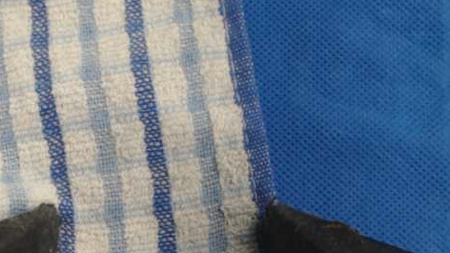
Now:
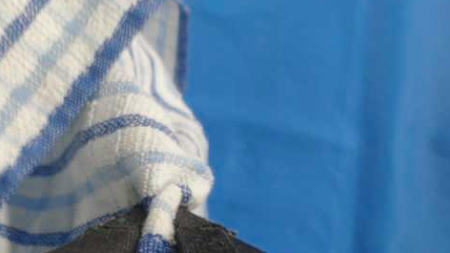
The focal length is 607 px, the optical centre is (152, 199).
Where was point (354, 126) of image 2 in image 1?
out of view
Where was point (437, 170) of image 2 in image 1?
out of view
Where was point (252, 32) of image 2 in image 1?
out of view
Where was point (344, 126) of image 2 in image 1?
out of view
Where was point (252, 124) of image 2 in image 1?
out of view
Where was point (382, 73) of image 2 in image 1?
out of view
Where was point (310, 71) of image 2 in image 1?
out of view
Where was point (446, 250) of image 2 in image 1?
out of view
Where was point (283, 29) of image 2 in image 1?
out of view
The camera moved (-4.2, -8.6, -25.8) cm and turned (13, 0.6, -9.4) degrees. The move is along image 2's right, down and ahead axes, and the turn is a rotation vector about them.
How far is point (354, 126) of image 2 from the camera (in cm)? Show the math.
In image 1: out of view, so can't triangulate
Depth by eye: about 47.6 cm
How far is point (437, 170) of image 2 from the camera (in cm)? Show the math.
In image 1: out of view, so can't triangulate
Depth by eye: about 46.8 cm
